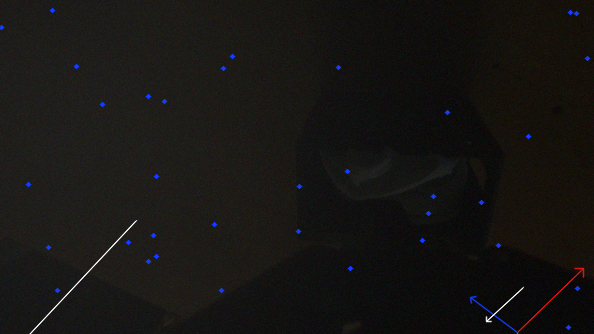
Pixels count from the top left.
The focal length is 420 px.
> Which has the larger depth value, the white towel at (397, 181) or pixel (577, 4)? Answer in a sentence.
Comparing pixel (577, 4) and the white towel at (397, 181), the more distant object is pixel (577, 4).
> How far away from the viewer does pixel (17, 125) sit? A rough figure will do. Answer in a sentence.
Pixel (17, 125) appears at a camera distance of 483 mm.
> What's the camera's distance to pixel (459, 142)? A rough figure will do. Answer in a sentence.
The distance between the lens and pixel (459, 142) is 268 mm.
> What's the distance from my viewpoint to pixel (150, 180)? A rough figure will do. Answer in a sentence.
The range from the camera to pixel (150, 180) is 484 mm.
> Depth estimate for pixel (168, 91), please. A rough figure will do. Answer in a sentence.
As far as I can tell, pixel (168, 91) is 429 mm from the camera.
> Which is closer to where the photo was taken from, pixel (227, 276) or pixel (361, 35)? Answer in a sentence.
Comparing how far pixel (227, 276) and pixel (361, 35) are from the camera, the nearer is pixel (361, 35).
